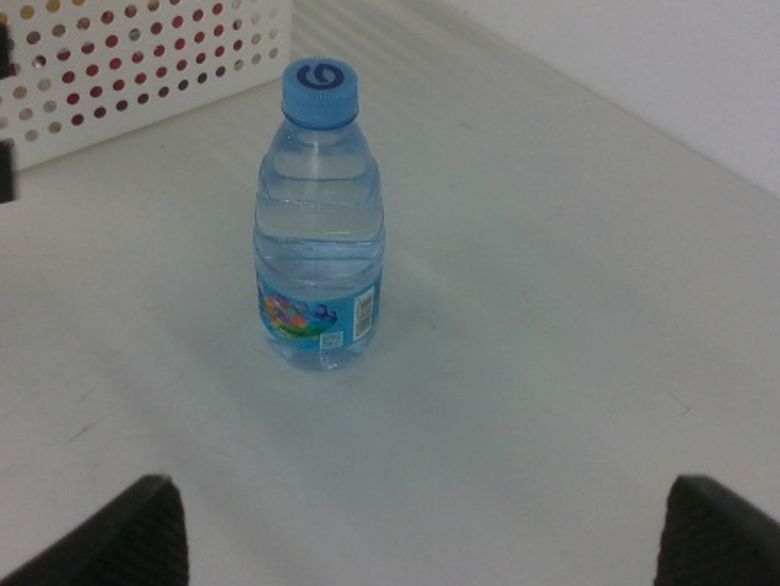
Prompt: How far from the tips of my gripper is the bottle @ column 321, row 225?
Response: Roughly 10 inches.

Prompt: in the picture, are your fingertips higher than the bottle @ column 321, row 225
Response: No.

